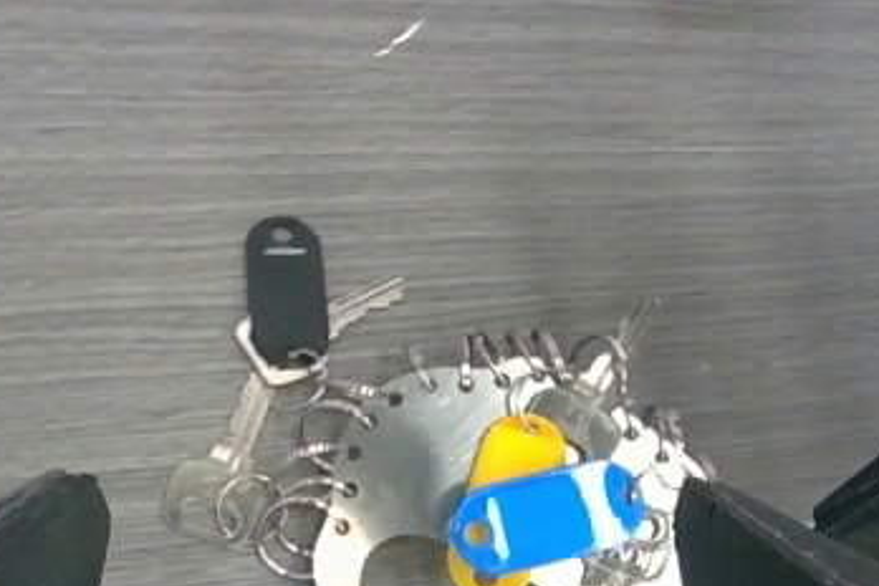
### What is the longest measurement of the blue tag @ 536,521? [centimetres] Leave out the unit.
4.8

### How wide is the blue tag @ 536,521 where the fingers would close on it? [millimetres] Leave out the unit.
21

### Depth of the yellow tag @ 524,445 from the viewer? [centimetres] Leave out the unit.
24.9

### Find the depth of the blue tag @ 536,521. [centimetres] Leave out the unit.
23.9

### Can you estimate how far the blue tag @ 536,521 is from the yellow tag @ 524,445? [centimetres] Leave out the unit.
2.0

